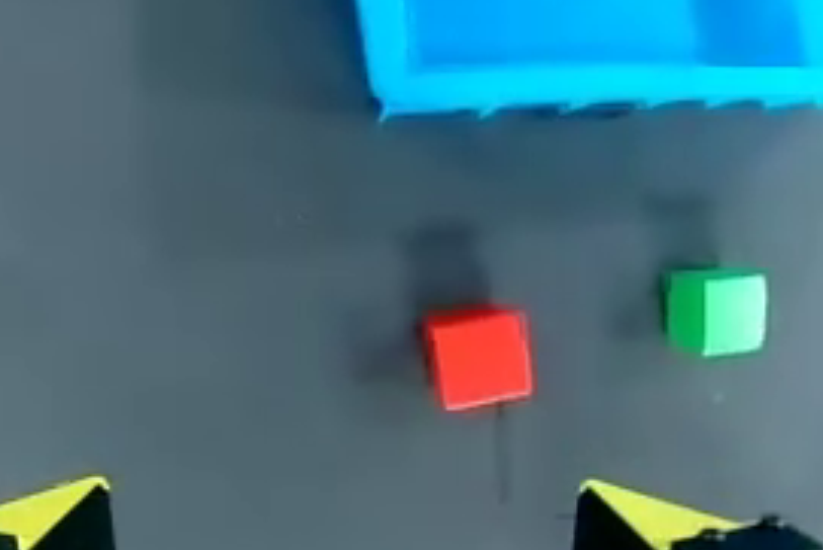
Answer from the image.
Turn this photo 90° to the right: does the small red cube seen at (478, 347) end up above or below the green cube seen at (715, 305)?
Above.
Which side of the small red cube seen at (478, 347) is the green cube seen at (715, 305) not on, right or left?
Left.
